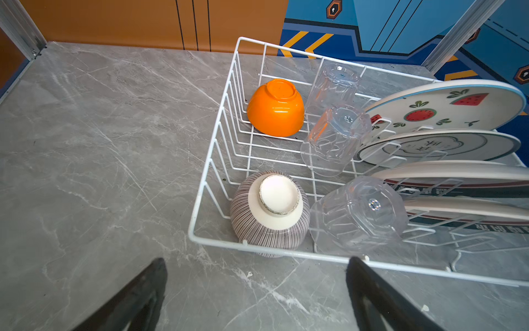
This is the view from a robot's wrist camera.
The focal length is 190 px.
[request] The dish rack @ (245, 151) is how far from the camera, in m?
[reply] Around 0.349 metres.
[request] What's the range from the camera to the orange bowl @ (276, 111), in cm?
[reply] 33.4 centimetres.
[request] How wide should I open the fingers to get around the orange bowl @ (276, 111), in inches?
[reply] Somewhere near 4.0 inches.
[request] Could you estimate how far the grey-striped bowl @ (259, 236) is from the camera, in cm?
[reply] Maybe 21.5 centimetres.
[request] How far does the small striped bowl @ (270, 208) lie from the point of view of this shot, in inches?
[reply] About 8.5 inches from the camera.
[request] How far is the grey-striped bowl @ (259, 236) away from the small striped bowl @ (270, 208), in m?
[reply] roughly 0.032 metres
